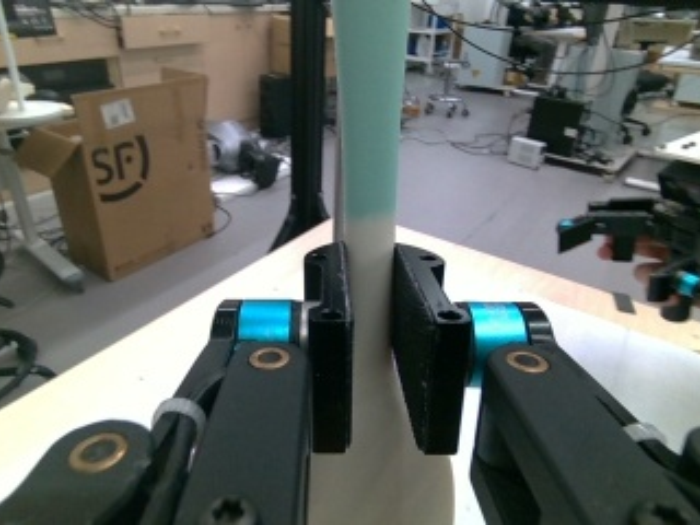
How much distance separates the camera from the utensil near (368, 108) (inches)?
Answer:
I'd say 3.4 in.
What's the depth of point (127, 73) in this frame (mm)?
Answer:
Point (127, 73) sits about 2596 mm away.
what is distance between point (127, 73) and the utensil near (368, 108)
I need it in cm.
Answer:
About 299.1 cm.
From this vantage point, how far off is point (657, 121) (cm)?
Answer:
436.9 cm or so.
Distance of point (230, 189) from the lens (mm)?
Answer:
Depth: 2554 mm.
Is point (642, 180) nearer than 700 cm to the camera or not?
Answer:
Yes
